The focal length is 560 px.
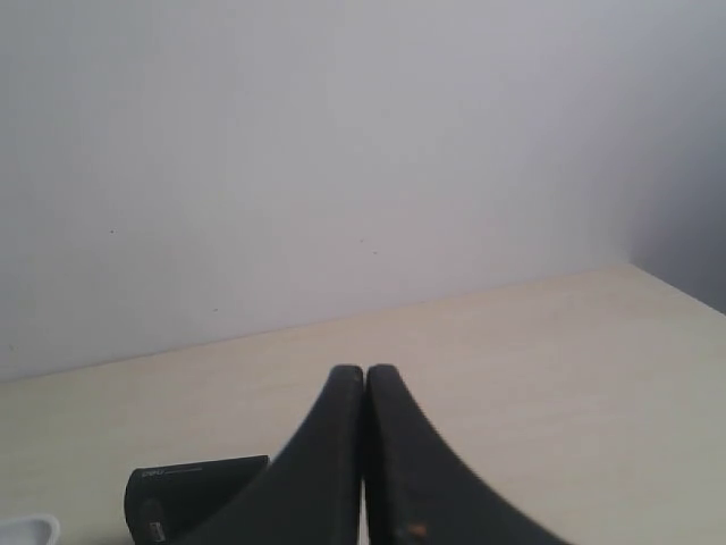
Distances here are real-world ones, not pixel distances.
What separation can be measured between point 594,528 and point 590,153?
1.468 ft

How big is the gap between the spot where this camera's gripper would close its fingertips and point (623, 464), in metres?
0.382

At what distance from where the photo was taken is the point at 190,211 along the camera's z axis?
0.661 meters

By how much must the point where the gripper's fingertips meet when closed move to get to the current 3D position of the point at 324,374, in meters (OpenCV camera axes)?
(-0.041, 0.101, 0.491)

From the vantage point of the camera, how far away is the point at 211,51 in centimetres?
59.4

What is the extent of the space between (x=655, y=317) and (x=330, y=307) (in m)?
0.378

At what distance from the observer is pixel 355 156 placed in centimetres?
65.4

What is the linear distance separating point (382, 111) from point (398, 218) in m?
0.131

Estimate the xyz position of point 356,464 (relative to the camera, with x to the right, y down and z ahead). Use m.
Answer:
(-0.001, 0.034, 0.089)

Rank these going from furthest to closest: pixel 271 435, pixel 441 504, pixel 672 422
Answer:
pixel 271 435, pixel 672 422, pixel 441 504

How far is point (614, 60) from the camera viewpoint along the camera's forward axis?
64.1 centimetres

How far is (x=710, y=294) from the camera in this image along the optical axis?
77.7 cm

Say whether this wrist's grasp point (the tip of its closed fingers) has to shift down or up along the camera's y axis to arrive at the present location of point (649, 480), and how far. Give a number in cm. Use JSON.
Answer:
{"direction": "down", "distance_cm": 13.1}

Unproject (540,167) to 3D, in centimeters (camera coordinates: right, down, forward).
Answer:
(21.7, -10.1, 68.1)

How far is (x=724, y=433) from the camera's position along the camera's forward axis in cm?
43.7

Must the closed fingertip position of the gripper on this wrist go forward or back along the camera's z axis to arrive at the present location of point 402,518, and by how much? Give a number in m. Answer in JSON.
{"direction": "back", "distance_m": 0.054}

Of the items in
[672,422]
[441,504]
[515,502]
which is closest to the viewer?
[441,504]

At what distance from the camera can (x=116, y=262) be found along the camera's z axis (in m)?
0.675

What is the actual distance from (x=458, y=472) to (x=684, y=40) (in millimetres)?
717

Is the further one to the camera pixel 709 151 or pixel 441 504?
pixel 709 151

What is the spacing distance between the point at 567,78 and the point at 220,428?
0.534 m

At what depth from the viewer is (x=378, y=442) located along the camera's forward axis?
8.9 cm

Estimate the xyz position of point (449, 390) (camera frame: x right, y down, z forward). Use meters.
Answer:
(0.086, 0.136, 0.546)

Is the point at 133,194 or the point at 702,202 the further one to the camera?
the point at 702,202

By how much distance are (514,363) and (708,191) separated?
1.215 ft

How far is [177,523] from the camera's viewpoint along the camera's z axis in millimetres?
377

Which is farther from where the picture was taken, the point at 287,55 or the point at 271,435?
the point at 287,55
